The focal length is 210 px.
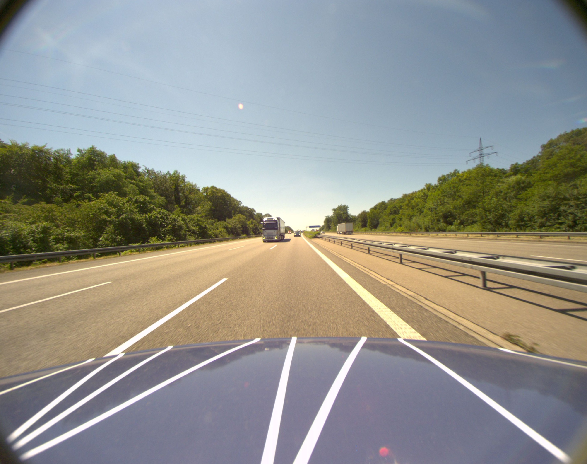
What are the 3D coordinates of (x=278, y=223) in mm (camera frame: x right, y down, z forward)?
(-2515, -1648, 31697)

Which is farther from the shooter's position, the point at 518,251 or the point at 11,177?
the point at 11,177

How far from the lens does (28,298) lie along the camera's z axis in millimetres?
5688

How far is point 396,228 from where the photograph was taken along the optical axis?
5265 centimetres

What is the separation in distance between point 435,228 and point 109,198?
1889 inches

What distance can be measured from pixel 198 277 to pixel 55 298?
3.66 metres

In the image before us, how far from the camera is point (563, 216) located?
19461 mm

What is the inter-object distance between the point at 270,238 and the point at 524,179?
36.6 meters

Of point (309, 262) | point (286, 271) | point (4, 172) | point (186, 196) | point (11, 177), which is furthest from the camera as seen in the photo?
point (186, 196)

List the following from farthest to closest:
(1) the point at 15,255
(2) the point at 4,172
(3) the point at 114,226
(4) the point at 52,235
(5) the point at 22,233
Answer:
(2) the point at 4,172, (3) the point at 114,226, (4) the point at 52,235, (5) the point at 22,233, (1) the point at 15,255

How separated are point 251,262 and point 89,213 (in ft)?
54.5

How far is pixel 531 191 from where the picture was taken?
25.4 m

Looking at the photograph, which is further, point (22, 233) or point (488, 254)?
point (22, 233)

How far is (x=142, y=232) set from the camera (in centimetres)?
2348

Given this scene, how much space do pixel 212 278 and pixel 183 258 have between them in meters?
7.84

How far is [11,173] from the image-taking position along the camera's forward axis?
3119 centimetres

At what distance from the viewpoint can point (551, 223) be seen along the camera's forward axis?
20081 mm

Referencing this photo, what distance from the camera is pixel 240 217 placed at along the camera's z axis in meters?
69.1

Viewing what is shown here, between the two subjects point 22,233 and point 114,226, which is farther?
point 114,226

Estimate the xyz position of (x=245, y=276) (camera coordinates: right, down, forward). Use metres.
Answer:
(-1.83, 1.58, 7.71)

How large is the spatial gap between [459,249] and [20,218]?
31.0m

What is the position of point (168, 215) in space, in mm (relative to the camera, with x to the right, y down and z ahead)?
(-17421, -2531, 28369)

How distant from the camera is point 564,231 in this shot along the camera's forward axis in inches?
767
